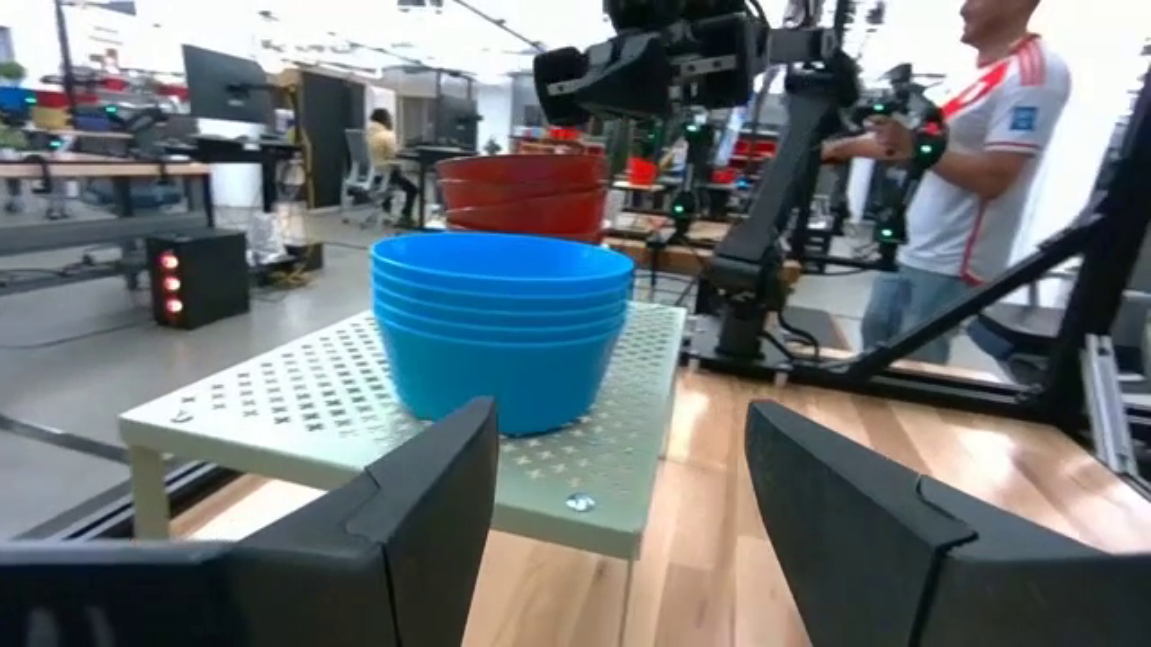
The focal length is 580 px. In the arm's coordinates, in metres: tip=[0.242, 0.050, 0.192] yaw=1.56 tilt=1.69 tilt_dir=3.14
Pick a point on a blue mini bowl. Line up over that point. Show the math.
Blue mini bowl: pixel (542, 378)
Where the gripper would land: below the image
Gap right in the image ≈ -0.022 m
Gap up in the image ≈ 0.129 m
Image right, in the arm's axes = (cos(yaw), sin(yaw)) = (cos(1.56), sin(1.56)) = (0.011, 1.000)
Image up, in the arm's axes = (-sin(yaw), cos(yaw)) = (-1.000, 0.011)
Move = gap right × image right + gap up × image up = -0.022 × (0.011, 1.000) + 0.129 × (-1.000, 0.011) = (-0.129, -0.021) m
Goal = tip + move = (0.242, 0.050) + (-0.129, -0.021) = (0.113, 0.029) m
Length of the move = √((-0.129)² + (-0.021)²) = 0.131 m
Lined up already (within 0.02 m)? 0.131 ≥ 0.02, so no
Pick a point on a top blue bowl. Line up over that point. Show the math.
Top blue bowl: pixel (497, 263)
Where the gripper would land: below the image
Gap right in the image ≈ -0.055 m
Gap up in the image ≈ 0.213 m
Image right, in the arm's axes = (cos(yaw), sin(yaw)) = (cos(1.56), sin(1.56)) = (0.011, 1.000)
Image up, in the arm's axes = (-sin(yaw), cos(yaw)) = (-1.000, 0.011)
Move = gap right × image right + gap up × image up = -0.055 × (0.011, 1.000) + 0.213 × (-1.000, 0.011) = (-0.214, -0.053) m
Goal = tip + move = (0.242, 0.050) + (-0.214, -0.053) = (0.028, -0.003) m
Length of the move = √((-0.214)² + (-0.053)²) = 0.220 m
Lined up already (within 0.02 m)? 0.220 ≥ 0.02, so no
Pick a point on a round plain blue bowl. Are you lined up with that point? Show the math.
Round plain blue bowl: pixel (553, 304)
Where the gripper would land: below the image
Gap right in the image ≈ -0.020 m
Gap up in the image ≈ 0.121 m
Image right, in the arm's axes = (cos(yaw), sin(yaw)) = (cos(1.56), sin(1.56)) = (0.011, 1.000)
Image up, in the arm's axes = (-sin(yaw), cos(yaw)) = (-1.000, 0.011)
Move = gap right × image right + gap up × image up = -0.020 × (0.011, 1.000) + 0.121 × (-1.000, 0.011) = (-0.121, -0.019) m
Goal = tip + move = (0.242, 0.050) + (-0.121, -0.019) = (0.121, 0.031) m
Length of the move = √((-0.121)² + (-0.019)²) = 0.122 m
Lined up (within 0.02 m)? 0.122 ≥ 0.02, so no
